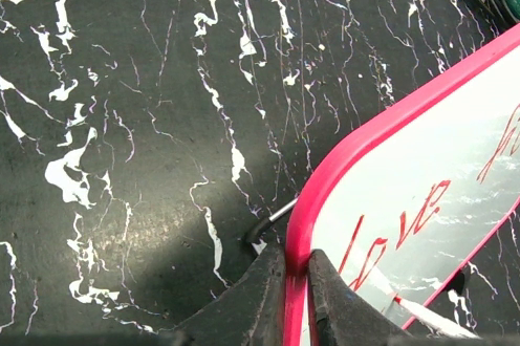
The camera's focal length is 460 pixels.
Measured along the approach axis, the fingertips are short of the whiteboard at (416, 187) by 4.1 cm.
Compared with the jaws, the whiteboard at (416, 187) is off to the right.
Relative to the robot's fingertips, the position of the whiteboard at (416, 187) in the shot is higher.
